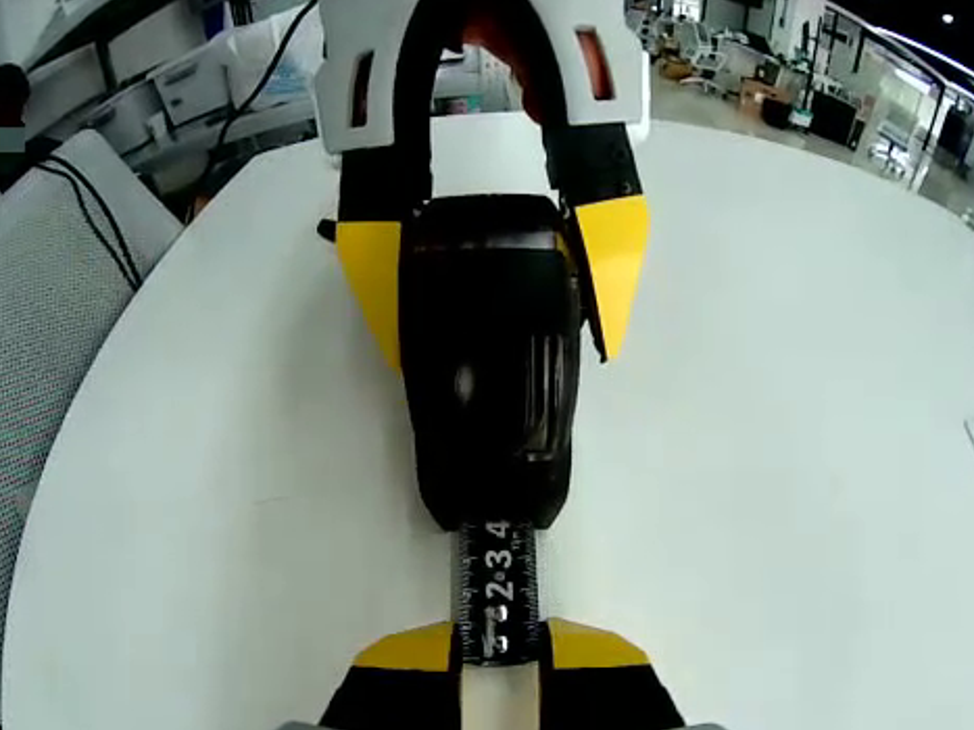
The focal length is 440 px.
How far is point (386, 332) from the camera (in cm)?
12.3
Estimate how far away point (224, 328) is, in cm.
21.0
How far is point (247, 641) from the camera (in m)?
0.118
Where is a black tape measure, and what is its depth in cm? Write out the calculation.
Position in the image: (499, 551)
Edges: (459, 594), (537, 594)
Span in the image = 537 − 459 = 78 px
Actual span ≈ 2.1 cm
Depth = focal length × actual span ÷ span in the image = 440 × 2.1 ÷ 78 = 11.8 cm
